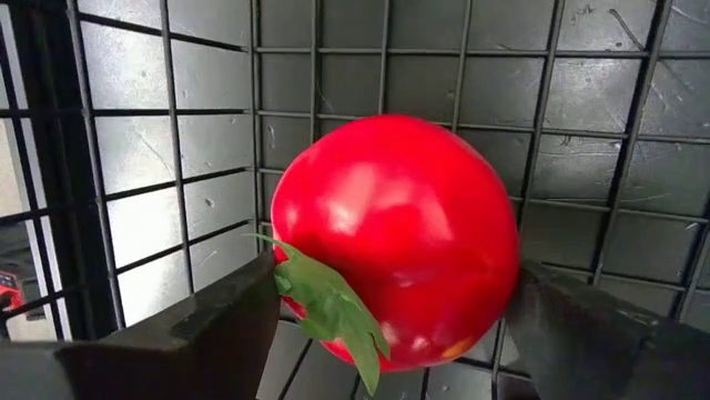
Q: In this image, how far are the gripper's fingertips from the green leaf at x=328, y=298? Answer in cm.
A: 3.5 centimetres
